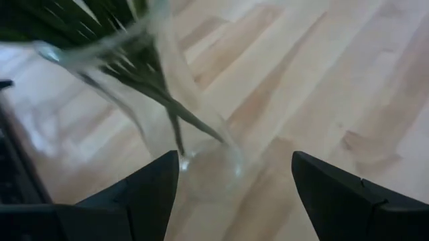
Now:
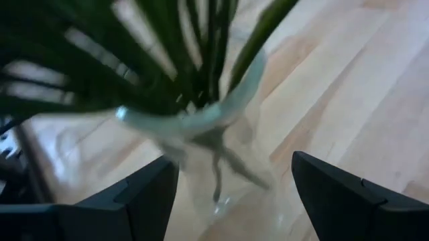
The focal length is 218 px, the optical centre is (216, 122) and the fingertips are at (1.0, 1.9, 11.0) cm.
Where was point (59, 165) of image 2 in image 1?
[36, 135]
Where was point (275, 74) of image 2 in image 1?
[243, 39]
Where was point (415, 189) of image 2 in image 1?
[351, 136]
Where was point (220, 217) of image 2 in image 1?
[186, 171]
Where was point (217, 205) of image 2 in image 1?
[184, 161]
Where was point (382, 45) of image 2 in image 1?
[339, 13]
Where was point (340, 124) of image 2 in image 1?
[297, 84]
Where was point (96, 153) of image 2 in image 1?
[72, 122]
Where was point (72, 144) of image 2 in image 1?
[48, 115]
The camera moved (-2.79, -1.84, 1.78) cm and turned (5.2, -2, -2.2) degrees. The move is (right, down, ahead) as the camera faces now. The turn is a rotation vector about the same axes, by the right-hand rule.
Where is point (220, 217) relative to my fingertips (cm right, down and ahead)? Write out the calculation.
Match in image 1: (186, 171)
Lens distortion: small
Corrected for the turn = (186, 171) rotated by (-5.2, 2, 2.2) degrees = (191, 191)
Disparity in x = 191 − 220 = -29 px
Pixels from centre = 191 − 216 = -25 px
Depth = (focal length × move right − pixels from centre × move ahead) ÷ disparity = (218 × (-2.79) − (-25) × 1.78) ÷ (-29) = (-608.22 − (-44.5)) ÷ (-29) = -563.72 ÷ (-29) = 19.4 cm
Right of the camera = (x − centre x) × depth ÷ focal length = (220 − 216) × 19.4 ÷ 218 = 0.4 cm
Down from the camera = (y − centre y) × depth ÷ focal length = (217 − 122) × 19.4 ÷ 218 = 8.5 cm
Offset = (right, down, depth) − fingertips = (0.4, 8.5, 19.4) − (1.0, 1.9, 11.0) = (-0.6, 6.6, 8.4) cm
Between the fingers? no
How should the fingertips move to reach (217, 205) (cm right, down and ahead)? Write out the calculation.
Match in image 1: (184, 161)
Lens distortion: small
Corrected for the turn = (184, 161) rotated by (-5.2, 2, 2.2) degrees = (189, 180)
Disparity in x = 189 − 217 = -28 px
Pixels from centre = 189 − 216 = -27 px
Depth = (focal length × move right − pixels from centre × move ahead) ÷ disparity = (218 × (-2.79) − (-27) × 1.78) ÷ (-28) = (-608.22 − (-48.06)) ÷ (-28) = -560.16 ÷ (-28) = 20.0 cm
Right of the camera = (x − centre x) × depth ÷ focal length = (217 − 216) × 20.0 ÷ 218 = 0.1 cm
Down from the camera = (y − centre y) × depth ÷ focal length = (205 − 122) × 20.0 ÷ 218 = 7.6 cm
Offset = (right, down, depth) − fingertips = (0.1, 7.6, 20.0) − (1.0, 1.9, 11.0) = (-0.9, 5.7, 9.0) cm
Between the fingers? no
